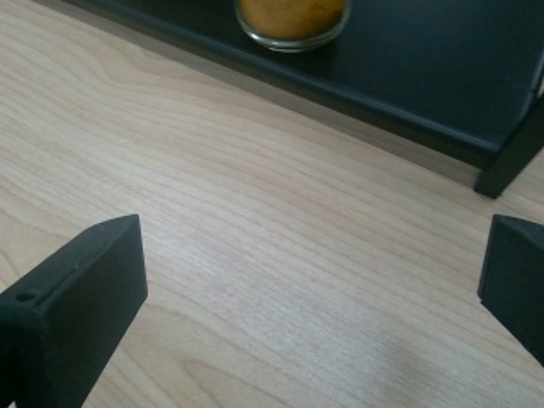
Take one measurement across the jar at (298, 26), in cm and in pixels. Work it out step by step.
Actual span: about 5.1 cm
Edge pixels: (240, 26), (344, 26)
Span in pixels = 344 - 240 = 104 px
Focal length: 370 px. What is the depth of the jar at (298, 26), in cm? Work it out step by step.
Depth = focal length * actual span / span in pixels = 370 * 5.1 / 104 = 18.1 cm
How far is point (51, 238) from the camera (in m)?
0.138
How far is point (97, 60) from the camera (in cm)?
19.6
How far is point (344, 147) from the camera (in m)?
0.161
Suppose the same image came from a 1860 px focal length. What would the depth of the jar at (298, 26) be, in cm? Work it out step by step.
Depth = focal length * actual span / span in pixels = 1860 * 5.1 / 104 = 91.2 cm
